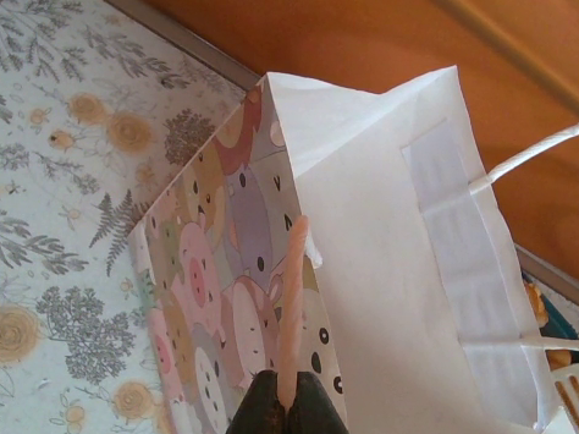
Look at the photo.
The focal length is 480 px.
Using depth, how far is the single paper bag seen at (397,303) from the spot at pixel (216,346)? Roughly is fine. 10 centimeters
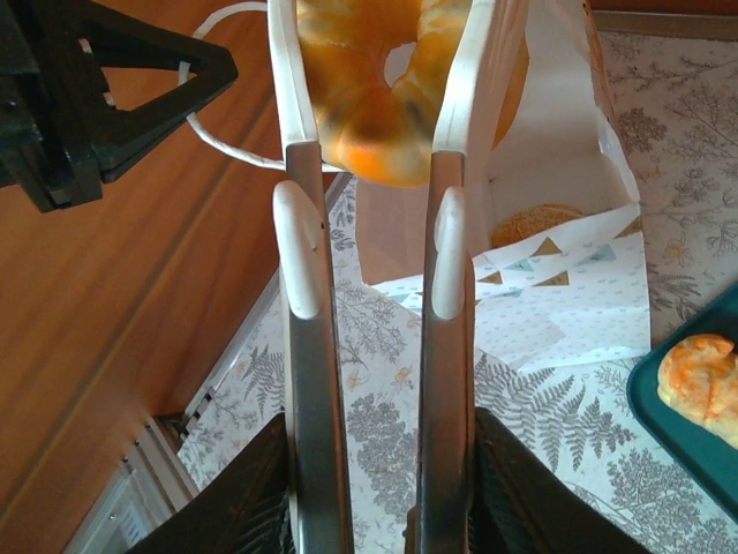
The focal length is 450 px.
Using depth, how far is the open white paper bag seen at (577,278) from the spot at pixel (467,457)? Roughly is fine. 14 centimeters
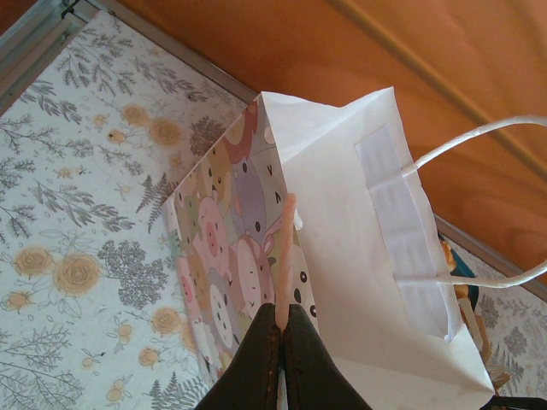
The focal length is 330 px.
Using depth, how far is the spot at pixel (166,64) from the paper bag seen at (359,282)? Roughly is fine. 38 centimeters
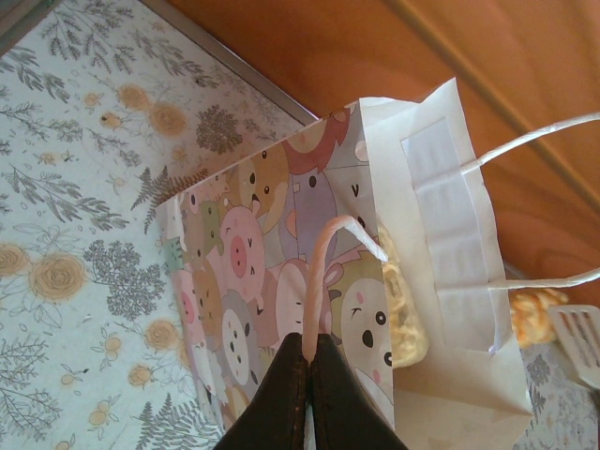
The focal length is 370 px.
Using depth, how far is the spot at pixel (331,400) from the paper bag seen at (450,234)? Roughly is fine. 18 centimeters
